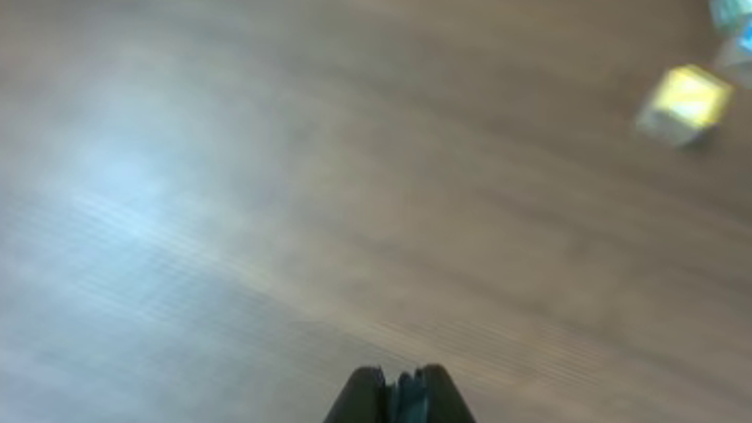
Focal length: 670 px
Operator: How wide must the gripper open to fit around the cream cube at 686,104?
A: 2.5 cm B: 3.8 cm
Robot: B: 3.8 cm
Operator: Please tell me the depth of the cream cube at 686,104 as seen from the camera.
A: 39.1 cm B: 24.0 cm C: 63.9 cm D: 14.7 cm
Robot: A: 39.1 cm
